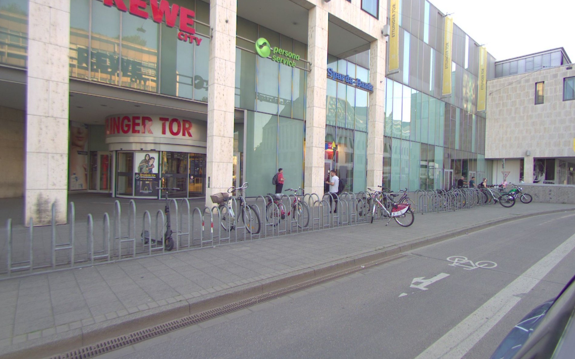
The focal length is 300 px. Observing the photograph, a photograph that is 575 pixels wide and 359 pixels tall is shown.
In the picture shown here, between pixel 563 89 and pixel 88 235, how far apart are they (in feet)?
150

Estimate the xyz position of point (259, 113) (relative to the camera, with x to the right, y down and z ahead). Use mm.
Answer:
(-1497, -3402, 16047)

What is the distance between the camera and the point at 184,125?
1542 centimetres

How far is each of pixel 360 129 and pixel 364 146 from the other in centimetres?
129

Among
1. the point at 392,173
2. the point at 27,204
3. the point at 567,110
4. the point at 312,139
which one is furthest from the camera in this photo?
the point at 567,110

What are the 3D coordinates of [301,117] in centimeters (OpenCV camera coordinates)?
(83, -359, 1808)

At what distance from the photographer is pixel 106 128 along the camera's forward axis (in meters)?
15.7

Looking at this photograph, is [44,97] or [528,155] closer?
[44,97]

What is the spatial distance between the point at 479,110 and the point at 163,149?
123ft

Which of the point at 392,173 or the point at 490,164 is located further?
the point at 490,164

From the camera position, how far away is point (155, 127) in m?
14.8

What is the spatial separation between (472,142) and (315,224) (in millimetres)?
39837

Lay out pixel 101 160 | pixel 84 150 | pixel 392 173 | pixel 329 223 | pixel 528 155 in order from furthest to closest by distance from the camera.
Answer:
1. pixel 528 155
2. pixel 392 173
3. pixel 101 160
4. pixel 84 150
5. pixel 329 223

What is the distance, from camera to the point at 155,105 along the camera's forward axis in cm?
1315

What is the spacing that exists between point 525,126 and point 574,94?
5.06 meters

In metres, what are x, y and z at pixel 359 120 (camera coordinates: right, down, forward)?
(5.09, -4.06, 21.64)

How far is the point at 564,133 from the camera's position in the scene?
3390 centimetres

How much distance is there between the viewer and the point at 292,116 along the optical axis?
17.6 m

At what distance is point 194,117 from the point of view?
15.7 metres

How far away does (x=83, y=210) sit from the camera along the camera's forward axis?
34.2ft

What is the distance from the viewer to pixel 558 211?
1487cm

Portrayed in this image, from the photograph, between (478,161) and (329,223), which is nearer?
(329,223)

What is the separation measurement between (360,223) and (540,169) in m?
40.8
